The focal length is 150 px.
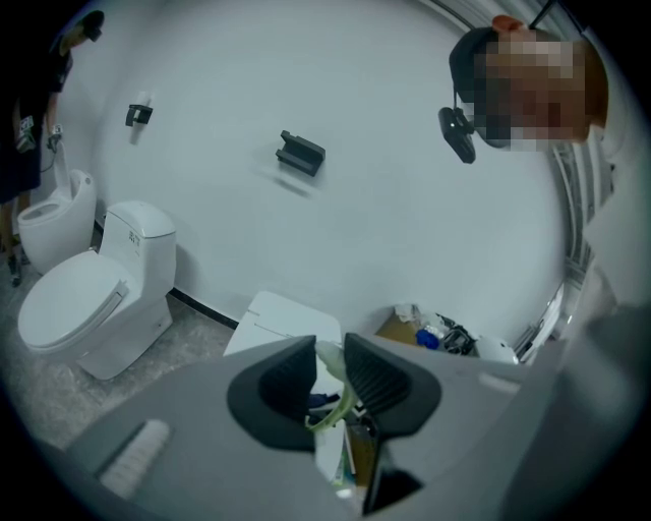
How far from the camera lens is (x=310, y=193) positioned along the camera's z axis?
2.011 feet

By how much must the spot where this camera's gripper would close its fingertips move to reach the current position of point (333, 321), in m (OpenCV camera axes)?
(0.006, 0.238, 0.589)

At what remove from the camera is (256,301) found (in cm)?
57.8

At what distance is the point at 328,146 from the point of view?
538mm

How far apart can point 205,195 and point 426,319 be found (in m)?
1.309

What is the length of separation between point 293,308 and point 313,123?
2.603 feet

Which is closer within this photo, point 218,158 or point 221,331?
point 218,158

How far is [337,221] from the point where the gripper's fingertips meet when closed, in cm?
59.3

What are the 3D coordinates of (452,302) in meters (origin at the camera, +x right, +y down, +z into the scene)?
(0.814, 0.286, 0.843)

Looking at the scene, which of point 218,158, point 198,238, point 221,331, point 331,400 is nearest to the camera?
point 331,400

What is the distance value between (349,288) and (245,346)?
54.3cm

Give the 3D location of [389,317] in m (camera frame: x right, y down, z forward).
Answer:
(0.362, 0.357, 0.873)

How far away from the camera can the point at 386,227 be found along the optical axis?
668mm

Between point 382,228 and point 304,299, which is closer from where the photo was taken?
point 382,228

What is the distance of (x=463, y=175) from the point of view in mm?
561

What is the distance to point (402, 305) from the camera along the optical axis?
0.816 metres

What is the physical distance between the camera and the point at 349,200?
2.050 ft

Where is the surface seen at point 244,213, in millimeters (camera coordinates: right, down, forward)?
(-392, -216, 632)

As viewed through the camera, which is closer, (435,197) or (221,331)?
(435,197)

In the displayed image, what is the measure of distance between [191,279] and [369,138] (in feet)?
3.973

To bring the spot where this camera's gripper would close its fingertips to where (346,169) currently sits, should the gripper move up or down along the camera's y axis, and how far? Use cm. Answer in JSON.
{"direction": "up", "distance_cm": 42.8}

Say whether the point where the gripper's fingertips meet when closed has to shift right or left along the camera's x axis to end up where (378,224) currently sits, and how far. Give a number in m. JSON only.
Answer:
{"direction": "right", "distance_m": 0.212}

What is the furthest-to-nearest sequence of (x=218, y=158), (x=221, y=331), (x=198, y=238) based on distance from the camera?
1. (x=221, y=331)
2. (x=198, y=238)
3. (x=218, y=158)

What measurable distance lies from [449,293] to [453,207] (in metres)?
0.533

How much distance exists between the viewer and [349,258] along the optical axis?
72.5 cm

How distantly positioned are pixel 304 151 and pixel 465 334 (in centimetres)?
104.3

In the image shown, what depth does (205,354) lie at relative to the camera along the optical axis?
66.5 cm
